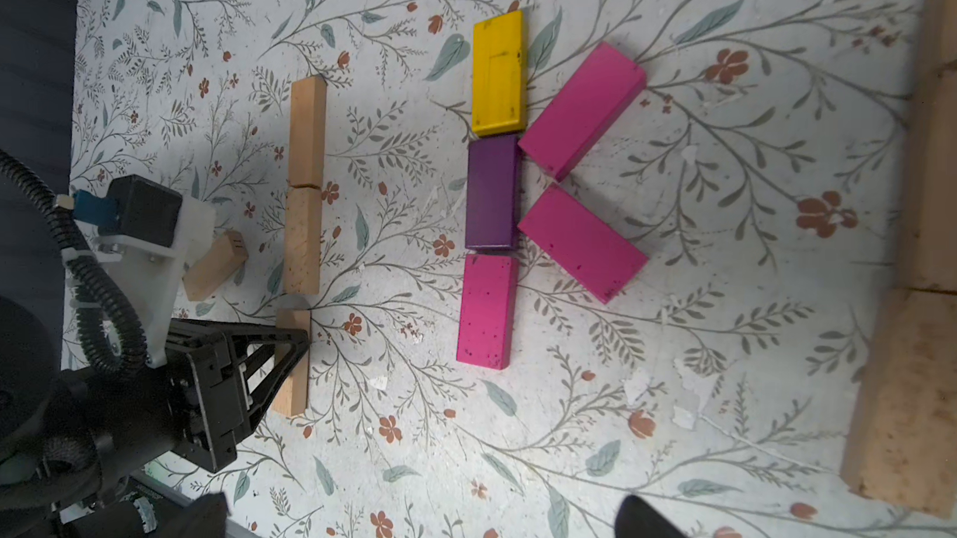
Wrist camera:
grip width for the yellow block at (497, 34):
3.0 centimetres
the purple block at (493, 153) real width:
2.9 centimetres
the magenta block at (606, 83) est. width:
3.1 centimetres
the purple block at (493, 153) observed depth:
22.5 centimetres
